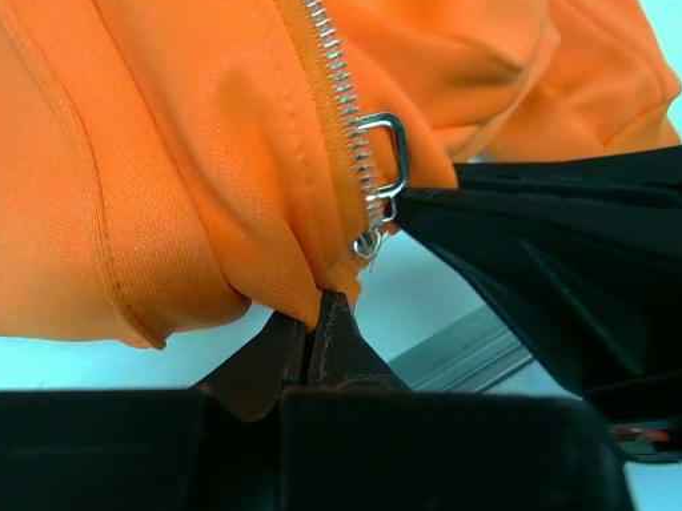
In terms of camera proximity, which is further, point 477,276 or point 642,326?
point 477,276

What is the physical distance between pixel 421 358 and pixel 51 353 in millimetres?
204

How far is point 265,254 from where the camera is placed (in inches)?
4.79

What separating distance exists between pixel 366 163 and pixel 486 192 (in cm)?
3.4

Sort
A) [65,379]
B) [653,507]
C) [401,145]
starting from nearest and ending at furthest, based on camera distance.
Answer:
[401,145]
[65,379]
[653,507]

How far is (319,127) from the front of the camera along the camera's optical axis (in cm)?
11.9

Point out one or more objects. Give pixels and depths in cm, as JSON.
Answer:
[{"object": "metal zipper slider", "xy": [381, 174], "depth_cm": 14.0}, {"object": "orange fabric", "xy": [121, 148], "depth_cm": 12.0}]

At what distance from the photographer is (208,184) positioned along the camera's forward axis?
0.120 meters

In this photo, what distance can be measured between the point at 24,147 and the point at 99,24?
0.116ft

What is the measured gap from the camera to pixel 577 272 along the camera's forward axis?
0.131m

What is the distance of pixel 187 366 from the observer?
27.2 cm

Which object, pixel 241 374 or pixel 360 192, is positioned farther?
pixel 360 192

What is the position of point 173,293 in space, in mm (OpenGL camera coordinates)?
(-40, -9, -124)

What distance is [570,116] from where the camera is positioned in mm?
278

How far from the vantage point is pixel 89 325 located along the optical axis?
132mm

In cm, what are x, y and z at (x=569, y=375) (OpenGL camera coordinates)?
(6.7, -3.5, -15.3)

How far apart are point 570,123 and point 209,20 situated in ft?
0.731

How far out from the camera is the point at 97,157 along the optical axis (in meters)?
0.120
